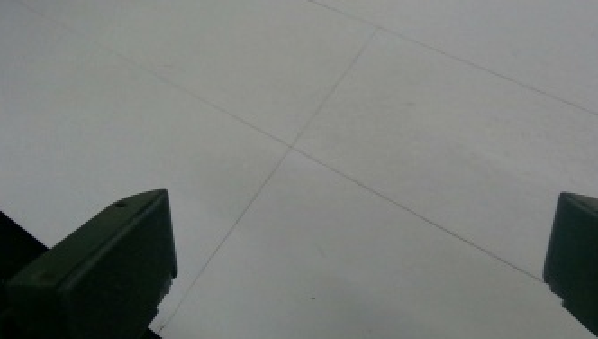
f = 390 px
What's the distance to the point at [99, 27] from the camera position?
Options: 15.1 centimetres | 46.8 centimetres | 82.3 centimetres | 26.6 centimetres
26.6 centimetres
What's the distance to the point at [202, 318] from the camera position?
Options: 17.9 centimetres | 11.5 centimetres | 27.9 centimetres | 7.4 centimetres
17.9 centimetres
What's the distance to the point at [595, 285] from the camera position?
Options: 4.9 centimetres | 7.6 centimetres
7.6 centimetres
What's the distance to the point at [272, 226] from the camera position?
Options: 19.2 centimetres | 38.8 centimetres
19.2 centimetres
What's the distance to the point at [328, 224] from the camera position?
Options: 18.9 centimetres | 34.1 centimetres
18.9 centimetres
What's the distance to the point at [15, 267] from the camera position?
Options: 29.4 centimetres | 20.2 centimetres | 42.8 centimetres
20.2 centimetres
